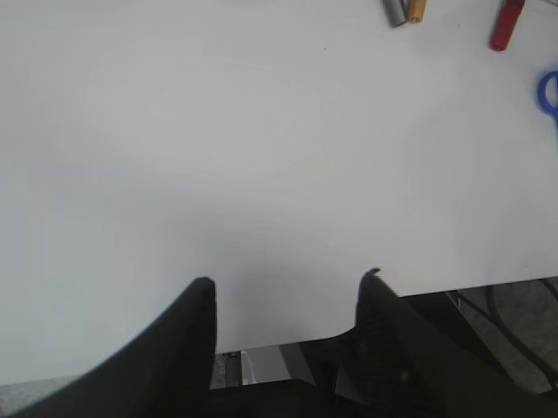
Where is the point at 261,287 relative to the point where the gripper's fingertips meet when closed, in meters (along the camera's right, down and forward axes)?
(-0.015, 0.039, 0.205)

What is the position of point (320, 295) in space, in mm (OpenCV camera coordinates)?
(32, 78, 334)

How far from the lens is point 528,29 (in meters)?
0.348

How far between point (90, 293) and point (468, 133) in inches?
12.27

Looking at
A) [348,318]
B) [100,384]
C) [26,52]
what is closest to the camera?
[100,384]

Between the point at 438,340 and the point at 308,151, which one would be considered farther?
the point at 308,151

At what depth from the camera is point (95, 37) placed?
0.971 feet

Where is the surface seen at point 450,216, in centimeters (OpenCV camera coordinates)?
(13.8, 1.7, 34.7)

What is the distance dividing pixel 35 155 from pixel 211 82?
0.130 metres

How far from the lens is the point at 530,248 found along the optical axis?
36.0cm

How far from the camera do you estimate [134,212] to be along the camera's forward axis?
0.308m

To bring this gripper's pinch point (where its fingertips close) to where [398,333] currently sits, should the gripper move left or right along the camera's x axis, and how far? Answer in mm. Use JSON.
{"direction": "right", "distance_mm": 22}

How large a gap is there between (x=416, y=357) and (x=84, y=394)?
0.056m

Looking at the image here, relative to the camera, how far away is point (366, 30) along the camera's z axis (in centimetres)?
32.6

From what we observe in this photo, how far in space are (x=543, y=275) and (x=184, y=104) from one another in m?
0.323

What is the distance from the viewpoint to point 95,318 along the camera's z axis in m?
0.309

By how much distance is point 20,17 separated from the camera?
0.943 feet

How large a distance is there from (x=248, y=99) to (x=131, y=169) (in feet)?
0.322

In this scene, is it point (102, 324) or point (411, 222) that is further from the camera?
point (411, 222)

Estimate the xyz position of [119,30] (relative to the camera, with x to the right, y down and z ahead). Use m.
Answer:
(-0.110, -0.114, 0.298)

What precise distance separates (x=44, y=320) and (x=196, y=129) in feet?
0.561

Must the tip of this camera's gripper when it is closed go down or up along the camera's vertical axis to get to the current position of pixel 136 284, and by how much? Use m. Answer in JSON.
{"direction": "down", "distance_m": 0.033}

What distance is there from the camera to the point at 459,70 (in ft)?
1.117

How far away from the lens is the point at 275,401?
32.0cm

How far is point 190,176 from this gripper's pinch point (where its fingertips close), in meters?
0.208

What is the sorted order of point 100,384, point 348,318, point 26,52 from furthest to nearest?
point 348,318, point 26,52, point 100,384

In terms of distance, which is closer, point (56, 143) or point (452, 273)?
point (56, 143)
